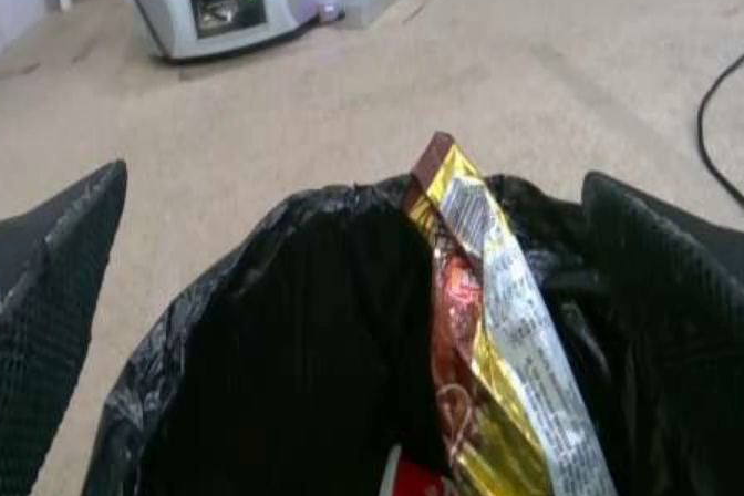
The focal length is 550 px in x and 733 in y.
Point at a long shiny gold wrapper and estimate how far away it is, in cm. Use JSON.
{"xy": [486, 347], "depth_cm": 28.4}
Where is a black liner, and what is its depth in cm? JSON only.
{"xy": [281, 389], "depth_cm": 33.6}
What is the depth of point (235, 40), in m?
1.34
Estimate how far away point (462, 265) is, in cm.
30.5
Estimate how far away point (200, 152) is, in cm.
106.9
